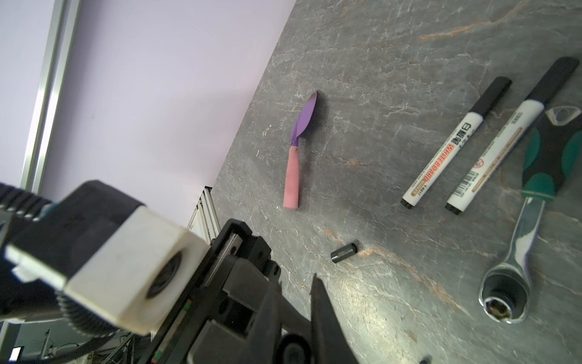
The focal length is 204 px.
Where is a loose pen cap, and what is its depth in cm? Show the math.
Position in the image: (345, 251)
Edges: (330, 259), (357, 246)
Size in pixels = √((357 - 330)² + (259 - 246)²) = 30 px
True size ≈ 3.8 cm
Depth = focal length · true size / size in pixels = 204 · 3.8 / 30 = 25.8 cm
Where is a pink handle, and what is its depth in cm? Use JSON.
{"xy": [294, 158], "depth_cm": 35.4}
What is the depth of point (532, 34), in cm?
17.9
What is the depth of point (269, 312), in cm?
7.5
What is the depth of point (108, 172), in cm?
54.5
